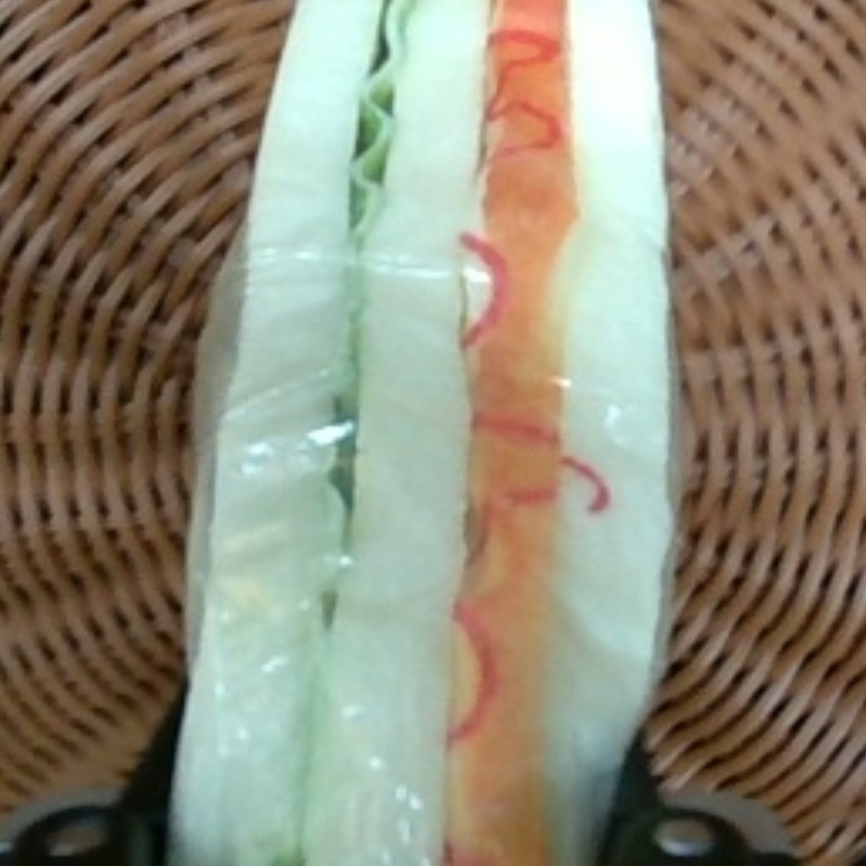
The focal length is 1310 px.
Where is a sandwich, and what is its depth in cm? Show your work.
Pixel: (438, 599)
Edge pixels: (200, 487), (673, 539)
Size in the image = sqrt((673 - 200)**2 + (539 - 487)**2) = 476 px
True size ~ 4.8 cm
Distance from the camera = focal length * true size / size in the image = 1310 * 4.8 / 476 = 13.2 cm
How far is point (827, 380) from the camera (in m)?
0.22
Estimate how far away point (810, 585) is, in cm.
22.4
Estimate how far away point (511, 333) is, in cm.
13.6
